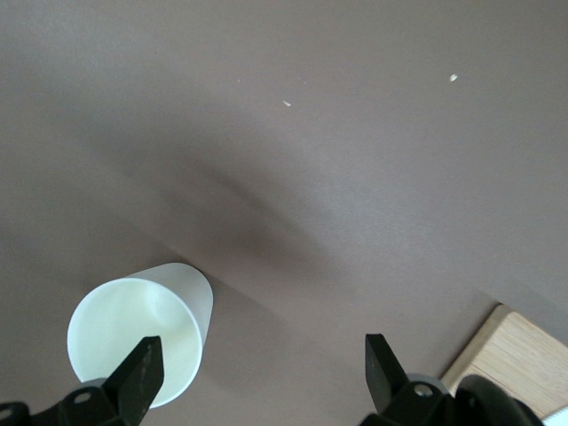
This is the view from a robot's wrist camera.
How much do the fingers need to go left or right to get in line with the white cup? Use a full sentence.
Laterally, the white cup lies away from the gripper tips by 0.08 m left.
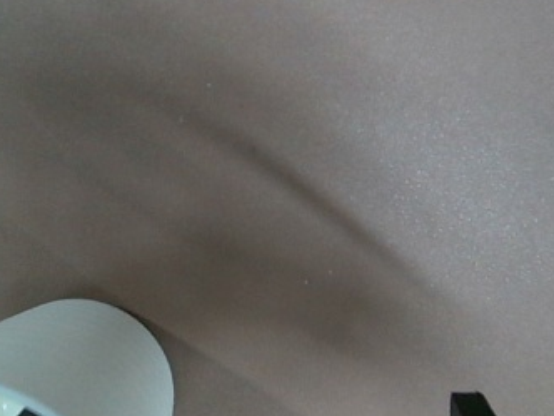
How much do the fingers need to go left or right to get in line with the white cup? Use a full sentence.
Laterally, the white cup lies away from the gripper tips by 0.04 m left.
